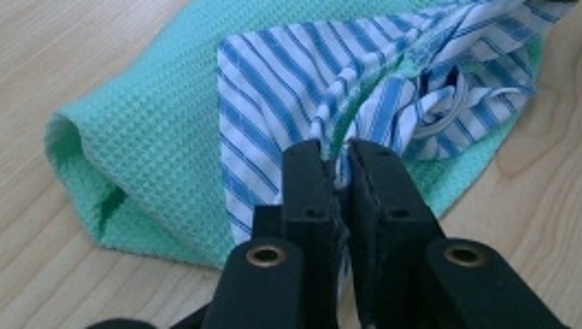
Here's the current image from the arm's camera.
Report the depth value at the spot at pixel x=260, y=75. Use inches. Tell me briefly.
Approximately 5.9 inches.
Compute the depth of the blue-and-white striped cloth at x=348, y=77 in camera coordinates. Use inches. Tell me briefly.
It's about 6.0 inches away.
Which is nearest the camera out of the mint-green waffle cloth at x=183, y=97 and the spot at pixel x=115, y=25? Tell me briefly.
It's the mint-green waffle cloth at x=183, y=97.
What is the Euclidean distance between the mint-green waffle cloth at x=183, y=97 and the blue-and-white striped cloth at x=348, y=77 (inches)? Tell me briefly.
Roughly 2.0 inches in a straight line.
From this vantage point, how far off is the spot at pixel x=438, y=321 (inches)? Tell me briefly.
It's roughly 2.6 inches from the lens.
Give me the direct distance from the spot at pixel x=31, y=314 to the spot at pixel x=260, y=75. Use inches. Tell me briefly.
Around 3.9 inches, point to point.
